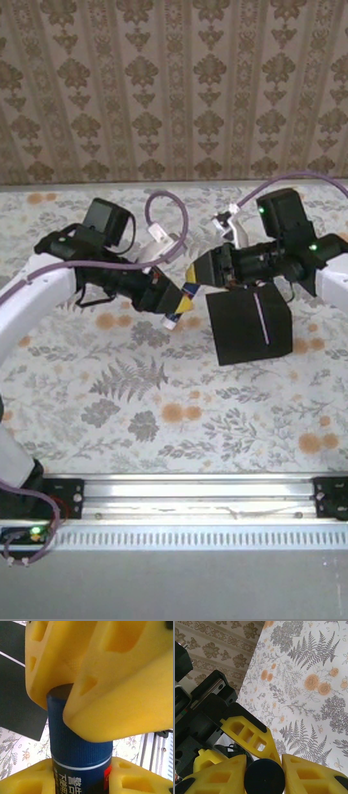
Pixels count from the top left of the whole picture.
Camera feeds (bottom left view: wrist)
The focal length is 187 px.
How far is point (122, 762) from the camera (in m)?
0.084
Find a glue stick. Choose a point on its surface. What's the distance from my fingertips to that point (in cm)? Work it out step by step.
Where the fingertips would meet: at (81, 768), depth: about 9.4 cm
Glue stick: at (79, 753), depth: about 6.3 cm
Forward = object depth - fingertip depth = 6.3 - 9.4 = -3.1 cm
Right of the fingertips: about -0.1 cm
Down from the fingertips: about -1.7 cm
Total distance = sqrt(forward^2 + right^2 + down^2) = sqrt((-3.1)^2 + (-0.1)^2 + (-1.7)^2) = 3.5 cm
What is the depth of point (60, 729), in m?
0.062
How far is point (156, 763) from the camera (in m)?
0.422
